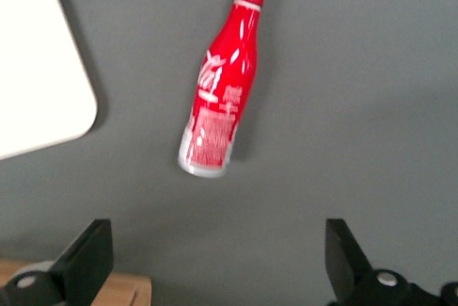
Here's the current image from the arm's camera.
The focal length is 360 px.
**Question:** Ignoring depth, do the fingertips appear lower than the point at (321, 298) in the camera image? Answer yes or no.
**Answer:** No.

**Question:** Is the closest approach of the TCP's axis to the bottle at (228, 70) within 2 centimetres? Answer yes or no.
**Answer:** No.

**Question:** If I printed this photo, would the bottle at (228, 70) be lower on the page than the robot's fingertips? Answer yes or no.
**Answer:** No.

